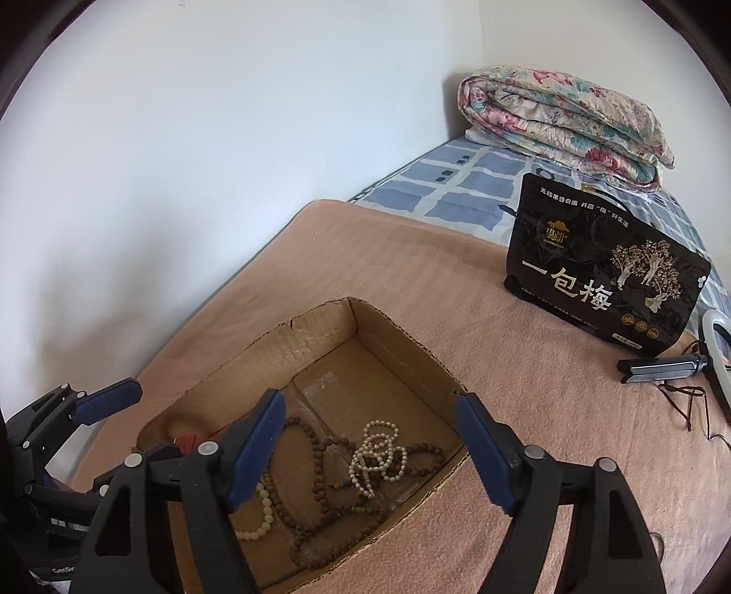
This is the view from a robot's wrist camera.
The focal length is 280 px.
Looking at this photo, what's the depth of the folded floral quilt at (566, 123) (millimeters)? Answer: 525 millimeters.
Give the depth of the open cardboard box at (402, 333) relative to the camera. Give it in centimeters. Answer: 21.5 centimeters.
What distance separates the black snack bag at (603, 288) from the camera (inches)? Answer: 8.4 inches.
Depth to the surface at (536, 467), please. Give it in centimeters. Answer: 6.3 centimeters.
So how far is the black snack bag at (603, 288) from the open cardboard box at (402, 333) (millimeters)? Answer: 221 millimeters.
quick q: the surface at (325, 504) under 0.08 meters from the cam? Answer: No.
